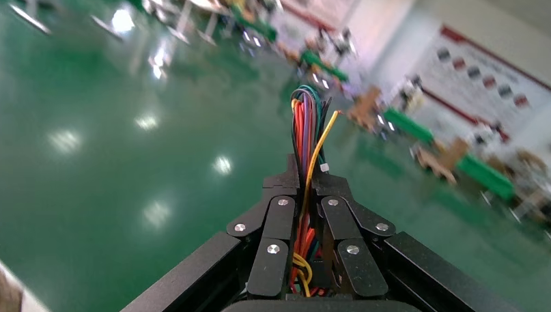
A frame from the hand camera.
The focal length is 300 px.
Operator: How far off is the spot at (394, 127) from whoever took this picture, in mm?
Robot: about 3541 mm
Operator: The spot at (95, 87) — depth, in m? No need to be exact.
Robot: about 2.56 m
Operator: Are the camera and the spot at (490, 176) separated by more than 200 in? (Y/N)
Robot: N
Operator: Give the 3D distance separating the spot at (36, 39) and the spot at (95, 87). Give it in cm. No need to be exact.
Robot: about 84 cm
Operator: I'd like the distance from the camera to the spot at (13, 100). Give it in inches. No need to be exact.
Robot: about 80 in
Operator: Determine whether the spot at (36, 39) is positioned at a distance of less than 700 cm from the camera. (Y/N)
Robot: Y
